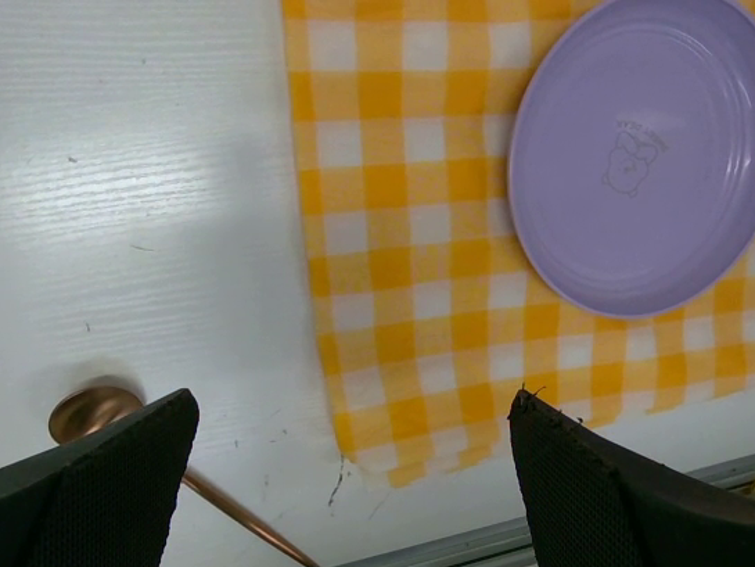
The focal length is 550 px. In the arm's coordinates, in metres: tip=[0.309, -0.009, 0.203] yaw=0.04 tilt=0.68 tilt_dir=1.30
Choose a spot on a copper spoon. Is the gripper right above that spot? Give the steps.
Copper spoon: pixel (96, 413)
Going straight down, the gripper lands at: (288, 291)
Gap right in the picture ≈ -0.111 m
Gap up in the picture ≈ -0.062 m
Picture right, in the arm's axes = (cos(yaw), sin(yaw)) = (cos(0.04), sin(0.04)) = (0.999, 0.040)
Picture up, in the arm's axes = (-sin(yaw), cos(yaw)) = (-0.040, 0.999)
Move = gap right * picture right + gap up * picture up = -0.111 * (0.999, 0.040) + (-0.062) * (-0.040, 0.999) = (-0.108, -0.066) m
New position = tip + move = (0.309, -0.009) + (-0.108, -0.066) = (0.201, -0.075) m
Length of the move = sqrt((-0.108)^2 + (-0.066)^2) = 0.127 m
Lined up (within 0.02 m)? 0.127 >= 0.02, so no
